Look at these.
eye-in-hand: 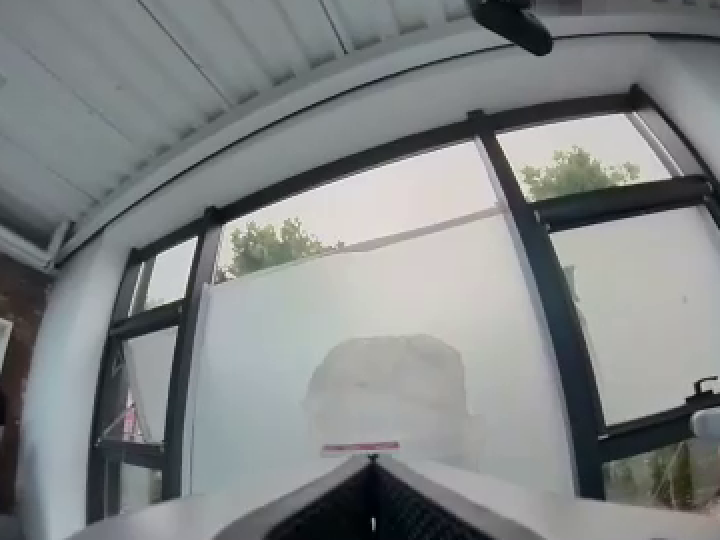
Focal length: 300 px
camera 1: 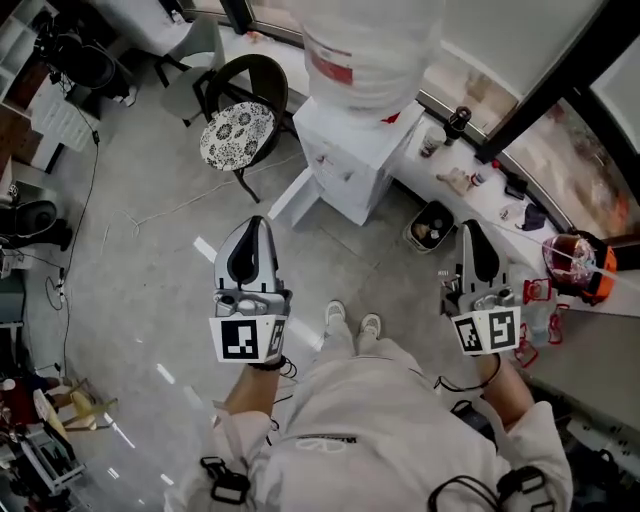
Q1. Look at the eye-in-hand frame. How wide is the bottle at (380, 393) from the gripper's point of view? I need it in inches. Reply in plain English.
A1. Approximately 5.8 inches.

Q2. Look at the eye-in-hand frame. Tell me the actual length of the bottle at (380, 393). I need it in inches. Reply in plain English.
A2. Around 9.9 inches long.

